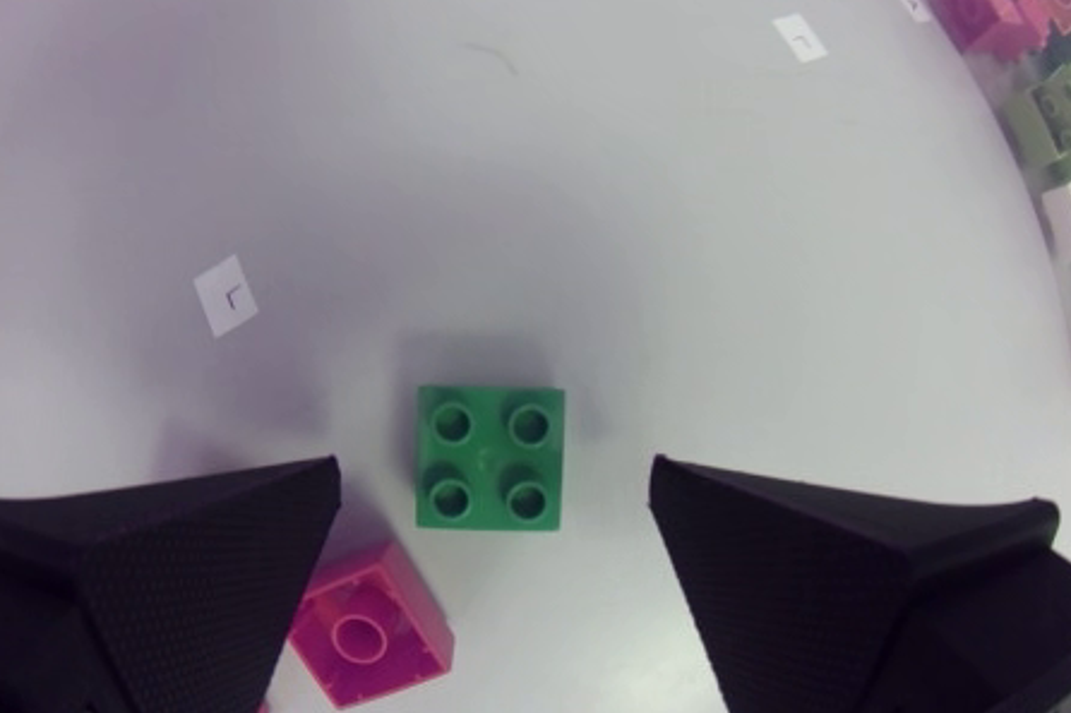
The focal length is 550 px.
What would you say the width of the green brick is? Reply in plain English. The green brick: about 3.1 centimetres.
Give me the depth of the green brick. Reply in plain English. Looks like 11.5 centimetres.
